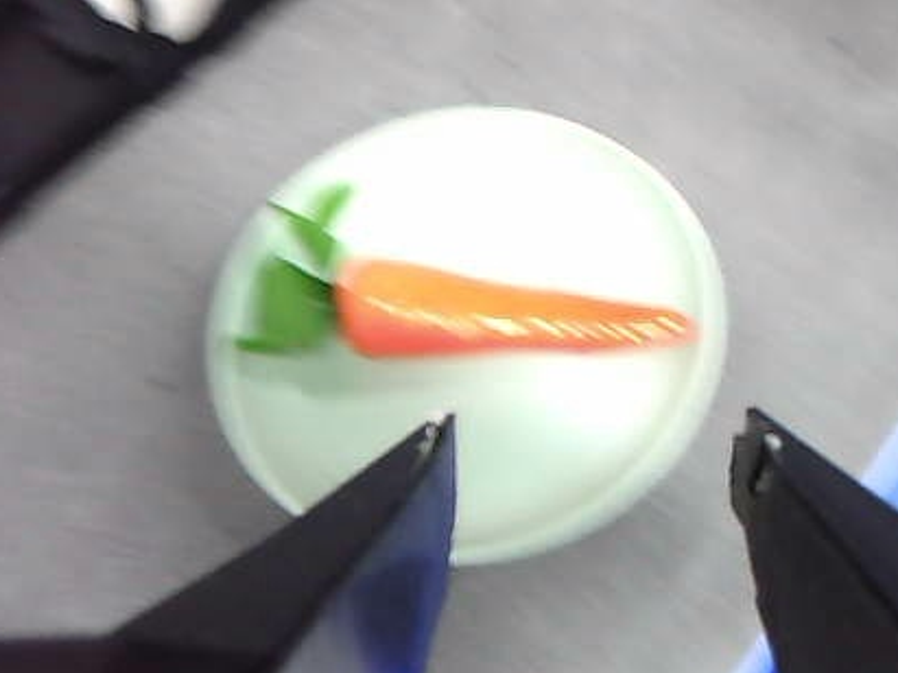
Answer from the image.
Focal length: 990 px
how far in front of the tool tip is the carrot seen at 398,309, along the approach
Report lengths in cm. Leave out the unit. 25.3
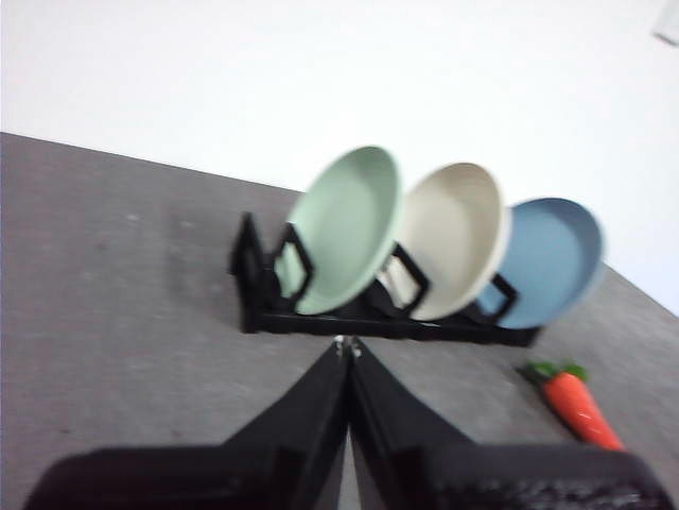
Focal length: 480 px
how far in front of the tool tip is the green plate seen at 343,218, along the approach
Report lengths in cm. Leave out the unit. 43.0
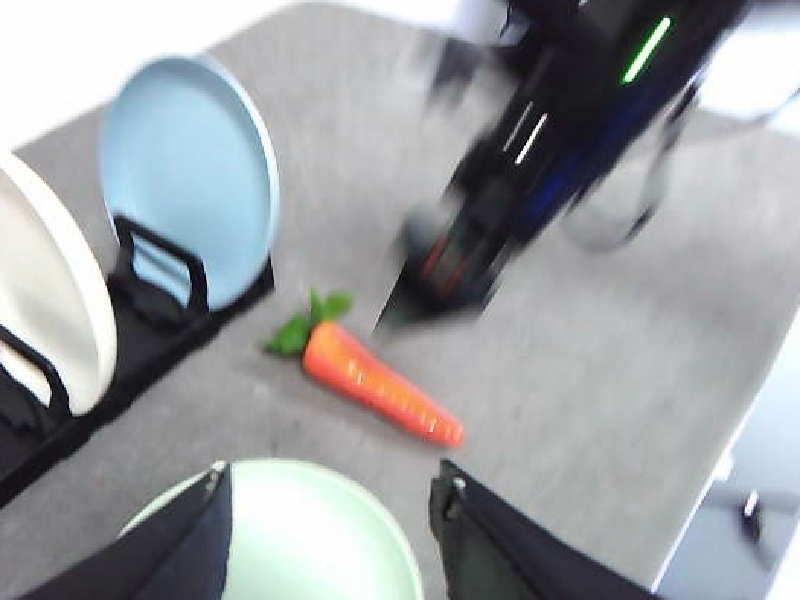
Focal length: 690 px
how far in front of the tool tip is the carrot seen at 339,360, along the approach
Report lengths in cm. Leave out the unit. 37.8
